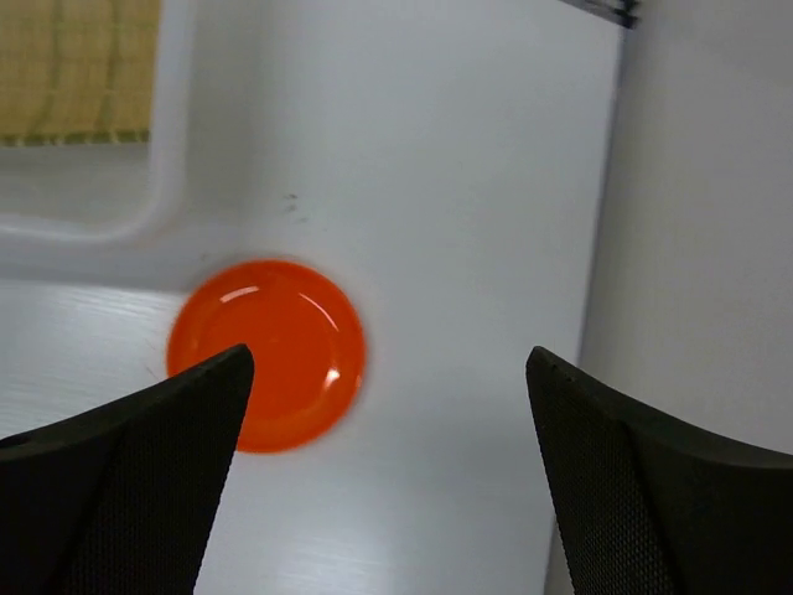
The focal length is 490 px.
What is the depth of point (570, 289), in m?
0.47
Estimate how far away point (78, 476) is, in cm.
7.1
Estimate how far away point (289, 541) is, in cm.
38.4
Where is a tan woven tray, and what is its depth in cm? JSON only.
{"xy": [76, 56], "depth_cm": 36.2}
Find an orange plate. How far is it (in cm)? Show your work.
Position in the image: (276, 306)
Endpoints: (208, 282), (336, 419)
Span in pixels = √((336 - 208)² + (419 - 282)²) = 187 px
Physical span ≈ 15.1 cm
Depth = focal length × physical span / span in pixels = 490 × 15.1 / 187 = 39.6 cm
